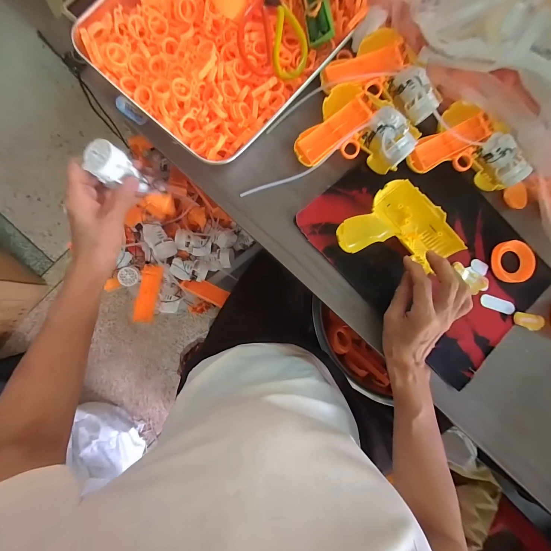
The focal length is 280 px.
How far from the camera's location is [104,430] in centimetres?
90.5

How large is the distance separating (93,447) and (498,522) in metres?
1.472

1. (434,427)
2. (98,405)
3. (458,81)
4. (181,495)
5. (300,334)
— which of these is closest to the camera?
(181,495)

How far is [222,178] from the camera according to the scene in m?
0.369

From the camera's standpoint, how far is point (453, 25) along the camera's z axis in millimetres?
341

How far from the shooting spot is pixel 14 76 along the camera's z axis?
3.349 ft

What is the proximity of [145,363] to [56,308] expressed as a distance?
83.3 cm

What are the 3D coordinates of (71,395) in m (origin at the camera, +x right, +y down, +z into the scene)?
(-0.223, 0.131, 0.303)

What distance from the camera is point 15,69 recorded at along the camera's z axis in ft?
3.308

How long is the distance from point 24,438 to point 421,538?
361 mm

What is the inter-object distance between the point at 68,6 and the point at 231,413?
535 mm

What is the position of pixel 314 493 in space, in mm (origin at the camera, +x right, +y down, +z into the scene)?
(27, 149, 191)

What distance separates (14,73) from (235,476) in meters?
1.520

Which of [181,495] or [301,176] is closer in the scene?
[181,495]

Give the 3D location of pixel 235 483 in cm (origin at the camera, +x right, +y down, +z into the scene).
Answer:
(-2.5, 13.1, 17.6)

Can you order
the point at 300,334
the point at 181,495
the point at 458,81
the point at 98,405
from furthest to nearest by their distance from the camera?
1. the point at 98,405
2. the point at 300,334
3. the point at 458,81
4. the point at 181,495

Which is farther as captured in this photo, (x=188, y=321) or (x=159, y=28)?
(x=188, y=321)

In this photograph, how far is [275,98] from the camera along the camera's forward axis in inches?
13.97

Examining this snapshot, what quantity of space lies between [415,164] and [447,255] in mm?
132

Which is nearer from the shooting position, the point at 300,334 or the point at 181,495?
the point at 181,495

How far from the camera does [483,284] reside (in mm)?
389

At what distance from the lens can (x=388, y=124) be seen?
354 mm

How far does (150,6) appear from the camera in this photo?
34.3 cm
